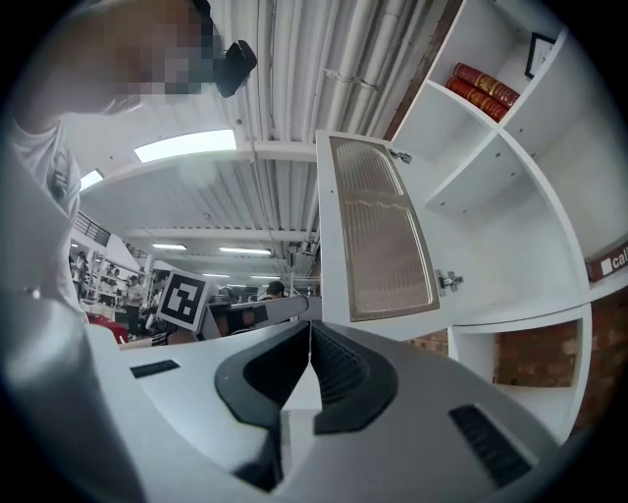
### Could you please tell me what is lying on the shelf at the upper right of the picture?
Those are books with red covers, lying on the white shelf.

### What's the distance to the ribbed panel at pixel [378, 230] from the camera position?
12.1in

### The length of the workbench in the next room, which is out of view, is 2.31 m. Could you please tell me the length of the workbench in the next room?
It is 2.31 m.

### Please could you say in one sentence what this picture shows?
It shows a wide-angle view over a dark-fingered gripper towards a white shelving unit with an open door in a large, busy indoor workspace.

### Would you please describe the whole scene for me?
A gripper with dark, ribbed fingers is at the bottom of the view, facing a white shelving unit with an open door that has a ribbed, translucent panel. Part of a person is close by on the left, and a black-and-white square marker stands nearby. Behind them is a large indoor workspace with ceiling lights, overhead pipes and people in the distance.

